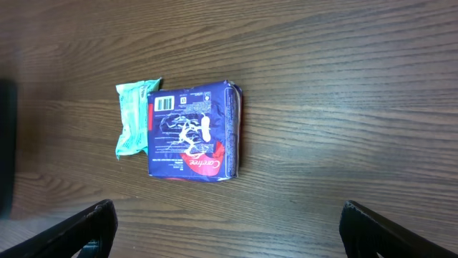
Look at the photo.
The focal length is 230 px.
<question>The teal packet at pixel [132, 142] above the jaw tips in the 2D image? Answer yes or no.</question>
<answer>Yes.</answer>
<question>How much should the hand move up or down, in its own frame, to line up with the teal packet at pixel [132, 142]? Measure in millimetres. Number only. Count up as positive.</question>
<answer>-100</answer>
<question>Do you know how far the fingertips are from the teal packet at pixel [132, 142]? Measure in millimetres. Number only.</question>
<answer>306</answer>
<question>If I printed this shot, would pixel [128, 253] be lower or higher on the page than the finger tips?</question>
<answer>Lower.</answer>
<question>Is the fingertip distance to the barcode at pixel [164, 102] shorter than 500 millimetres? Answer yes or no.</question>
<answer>Yes.</answer>
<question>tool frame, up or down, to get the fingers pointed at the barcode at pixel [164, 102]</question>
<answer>down</answer>
